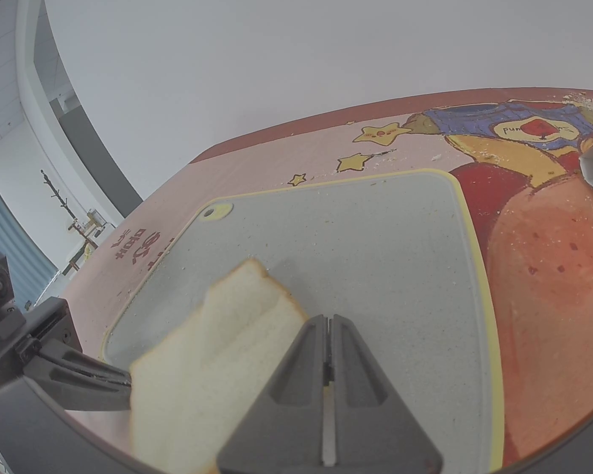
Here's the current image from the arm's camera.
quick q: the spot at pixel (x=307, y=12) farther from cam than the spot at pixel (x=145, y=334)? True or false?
True
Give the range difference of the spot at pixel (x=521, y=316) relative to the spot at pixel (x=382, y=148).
-13.9 cm
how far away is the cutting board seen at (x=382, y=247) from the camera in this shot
11.5 cm
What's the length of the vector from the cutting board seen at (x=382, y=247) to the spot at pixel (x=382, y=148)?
13.2 cm
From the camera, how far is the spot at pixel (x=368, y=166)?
18.4 cm
